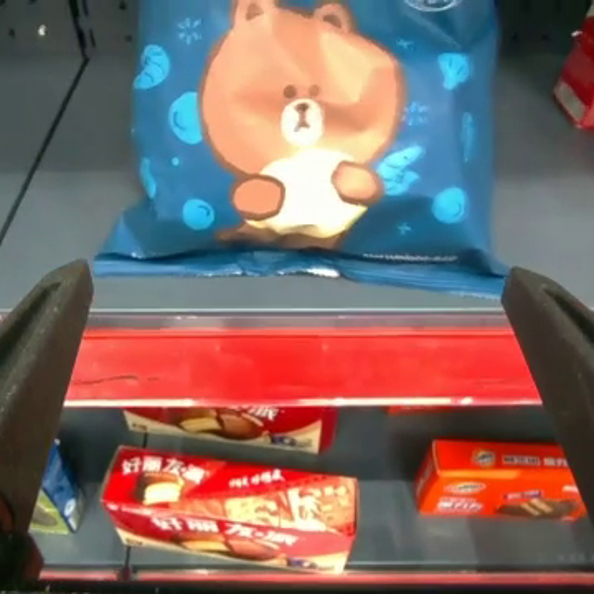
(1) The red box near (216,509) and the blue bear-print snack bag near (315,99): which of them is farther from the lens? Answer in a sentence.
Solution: Of the red box near (216,509) and the blue bear-print snack bag near (315,99), the camera is farther from the red box.
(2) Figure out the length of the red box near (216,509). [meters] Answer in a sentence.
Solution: The estimated length of the red box near (216,509) is 0.220 m.
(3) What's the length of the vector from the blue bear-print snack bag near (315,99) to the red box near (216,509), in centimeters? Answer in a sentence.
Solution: The straight-line distance between the blue bear-print snack bag near (315,99) and the red box near (216,509) is 37.2 cm.
